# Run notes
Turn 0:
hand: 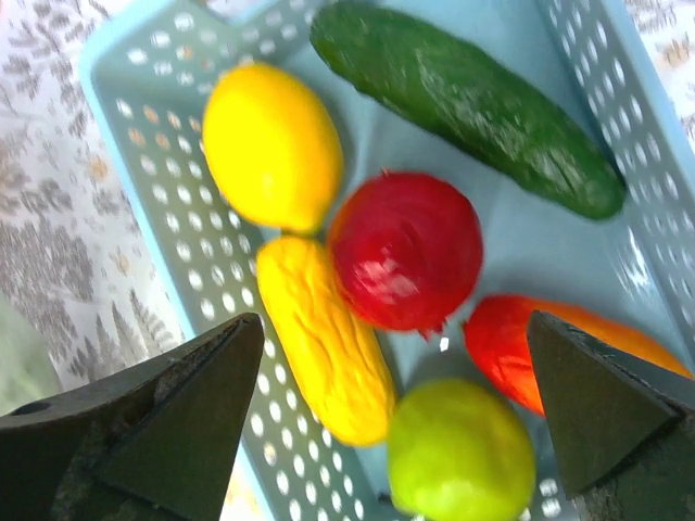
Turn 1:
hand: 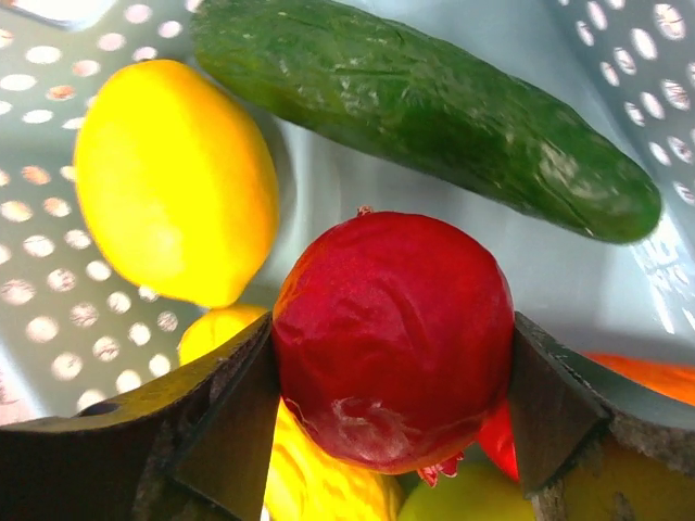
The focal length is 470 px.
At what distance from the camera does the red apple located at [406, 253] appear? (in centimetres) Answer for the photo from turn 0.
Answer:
19.7
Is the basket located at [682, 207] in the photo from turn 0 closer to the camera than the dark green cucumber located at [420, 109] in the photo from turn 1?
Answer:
no
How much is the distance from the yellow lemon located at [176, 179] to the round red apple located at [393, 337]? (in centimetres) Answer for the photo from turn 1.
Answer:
9.7
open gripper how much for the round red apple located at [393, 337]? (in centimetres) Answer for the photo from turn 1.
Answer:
5.8
